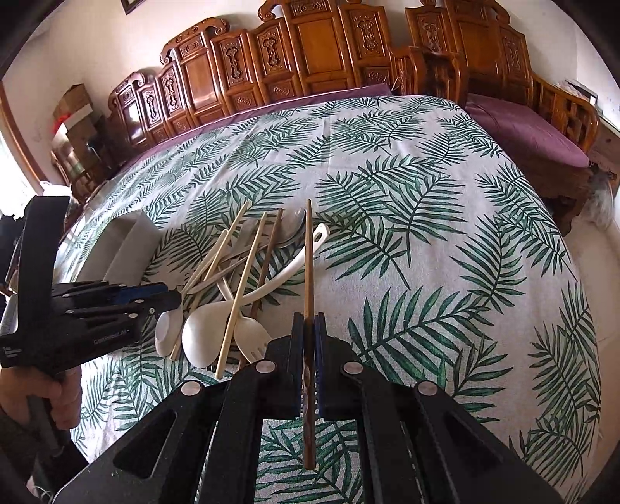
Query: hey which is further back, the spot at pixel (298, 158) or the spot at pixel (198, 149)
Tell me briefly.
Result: The spot at pixel (198, 149).
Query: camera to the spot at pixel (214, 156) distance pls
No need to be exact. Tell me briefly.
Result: 446 millimeters from the camera.
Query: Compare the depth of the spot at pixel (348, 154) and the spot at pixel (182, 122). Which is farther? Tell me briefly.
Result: The spot at pixel (182, 122) is the farther one.
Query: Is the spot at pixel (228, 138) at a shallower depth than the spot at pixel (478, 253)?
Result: No.
